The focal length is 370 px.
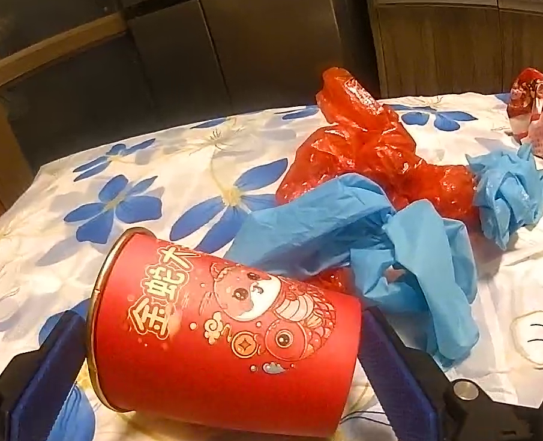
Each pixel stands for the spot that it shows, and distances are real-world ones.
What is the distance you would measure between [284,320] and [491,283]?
122 millimetres

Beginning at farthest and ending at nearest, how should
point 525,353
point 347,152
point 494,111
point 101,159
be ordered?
point 101,159
point 494,111
point 347,152
point 525,353

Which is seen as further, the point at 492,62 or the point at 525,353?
the point at 492,62

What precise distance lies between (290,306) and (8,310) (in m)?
0.21

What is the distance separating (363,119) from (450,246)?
0.281ft

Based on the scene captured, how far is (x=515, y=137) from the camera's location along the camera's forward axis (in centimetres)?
27.8

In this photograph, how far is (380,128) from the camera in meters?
0.19

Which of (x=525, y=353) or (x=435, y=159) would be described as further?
(x=435, y=159)

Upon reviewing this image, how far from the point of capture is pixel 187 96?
42.09 inches

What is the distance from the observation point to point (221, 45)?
34.77 inches

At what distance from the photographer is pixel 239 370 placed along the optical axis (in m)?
0.10

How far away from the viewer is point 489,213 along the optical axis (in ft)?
0.50

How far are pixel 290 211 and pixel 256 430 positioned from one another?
9.3 cm

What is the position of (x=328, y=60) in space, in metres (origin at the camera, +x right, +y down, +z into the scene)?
(0.135, -0.354, 0.769)

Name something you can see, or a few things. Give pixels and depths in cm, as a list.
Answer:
- red paper cup [223,354]: 10.0 cm
- blue wad [511,192]: 15.4 cm
- red plastic bag [355,150]: 19.1 cm

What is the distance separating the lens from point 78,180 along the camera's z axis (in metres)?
0.36

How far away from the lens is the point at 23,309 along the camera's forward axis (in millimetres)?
199

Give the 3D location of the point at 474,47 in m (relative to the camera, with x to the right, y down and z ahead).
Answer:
(0.465, -0.375, 0.672)
